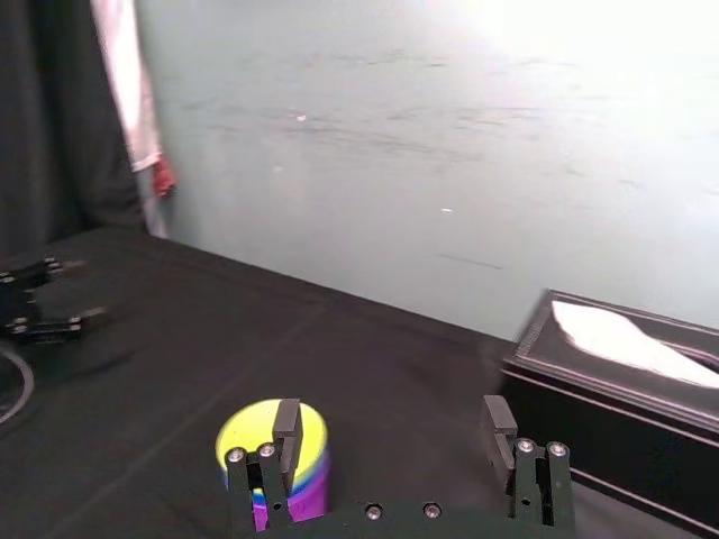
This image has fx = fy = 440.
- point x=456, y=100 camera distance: 68.4 centimeters
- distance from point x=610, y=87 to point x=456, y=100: 21.3 centimeters
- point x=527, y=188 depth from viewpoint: 67.6 centimeters
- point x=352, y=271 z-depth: 96.0 centimeters
